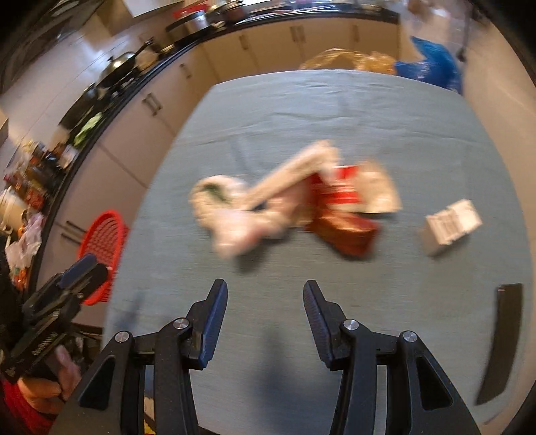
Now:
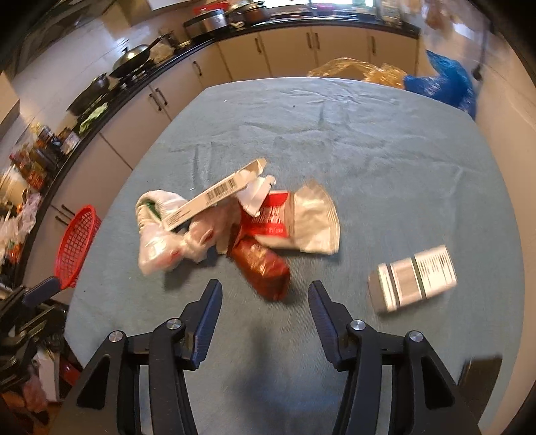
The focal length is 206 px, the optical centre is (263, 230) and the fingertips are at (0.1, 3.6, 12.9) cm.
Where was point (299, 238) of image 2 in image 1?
[370, 203]
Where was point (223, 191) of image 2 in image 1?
[304, 166]
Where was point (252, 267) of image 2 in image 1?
[343, 228]
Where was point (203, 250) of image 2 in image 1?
[287, 224]
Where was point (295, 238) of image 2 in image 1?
[367, 203]
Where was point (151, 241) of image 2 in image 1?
[227, 223]
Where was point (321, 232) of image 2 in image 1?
[383, 197]
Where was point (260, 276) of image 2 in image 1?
[351, 235]
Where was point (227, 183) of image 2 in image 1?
[308, 158]
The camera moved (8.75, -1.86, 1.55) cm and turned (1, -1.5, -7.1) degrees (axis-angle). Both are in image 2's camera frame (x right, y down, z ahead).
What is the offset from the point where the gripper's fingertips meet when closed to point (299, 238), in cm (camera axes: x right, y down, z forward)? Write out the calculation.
Match in image 1: (370, 203)
Lens distortion: too large to triangulate
Depth by eye ≈ 18.2 cm
Right of the camera = (x - centre x) * depth / focal length = (299 - 263) * 18.2 / 206 = 3.2 cm
Down from the camera = (y - centre y) * depth / focal length = (238 - 230) * 18.2 / 206 = 0.7 cm
From the fingertips = (right, down, depth) - fingertips = (3.2, 0.7, 18.2) - (0.1, 3.6, 12.9) = (3.1, -2.9, 5.3) cm
Would closing now pinch that exact spot? no
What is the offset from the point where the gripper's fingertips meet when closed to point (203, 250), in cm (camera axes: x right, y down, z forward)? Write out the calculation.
Match in image 1: (287, 224)
Lens distortion: small
Corrected for the turn = (287, 224) rotated by (-1, 1.5, 7.1) degrees = (293, 231)
Parallax in x = 293 - 203 = 90 px
Pixels from centre = 293 - 263 = 30 px
Depth = (focal length * move right - pixels from centre * move ahead) / parallax = (206 * 8.75 - 30 * 1.55) / 90 = (1802.5 - 46.5) / 90 = 1756 / 90 = 19.5 cm
Right of the camera ≈ -5.9 cm
Down from the camera ≈ 1.9 cm
From the fingertips = (right, down, depth) - fingertips = (-5.9, 1.9, 19.5) - (0.1, 3.6, 12.9) = (-6.0, -1.7, 6.6) cm
Would closing now pinch that exact spot? no
